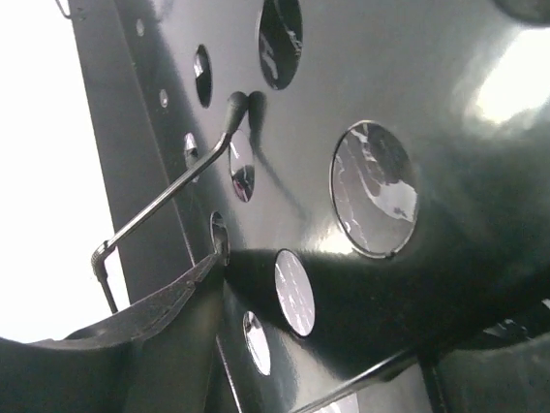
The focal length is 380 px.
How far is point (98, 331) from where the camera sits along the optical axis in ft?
0.25

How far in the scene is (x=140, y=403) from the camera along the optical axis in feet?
0.21

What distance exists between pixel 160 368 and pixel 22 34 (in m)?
0.59

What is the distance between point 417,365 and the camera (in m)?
0.06

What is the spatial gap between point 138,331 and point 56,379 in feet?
0.10

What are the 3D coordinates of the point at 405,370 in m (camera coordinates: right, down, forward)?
(0.023, 0.029, 0.066)

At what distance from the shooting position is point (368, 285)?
8.3 cm

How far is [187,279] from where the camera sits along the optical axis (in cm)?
11.2

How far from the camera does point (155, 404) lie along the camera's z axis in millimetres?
68

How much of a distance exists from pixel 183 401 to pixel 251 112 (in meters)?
0.08

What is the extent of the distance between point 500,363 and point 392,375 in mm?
34

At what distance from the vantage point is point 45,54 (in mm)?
535

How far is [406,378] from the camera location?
65 millimetres

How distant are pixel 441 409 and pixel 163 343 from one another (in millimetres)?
50

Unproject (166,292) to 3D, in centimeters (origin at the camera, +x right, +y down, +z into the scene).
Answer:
(-2.9, 2.3, 10.2)

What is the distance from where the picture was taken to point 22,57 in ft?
1.73

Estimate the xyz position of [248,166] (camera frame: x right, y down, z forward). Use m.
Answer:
(-0.009, -0.014, 0.129)
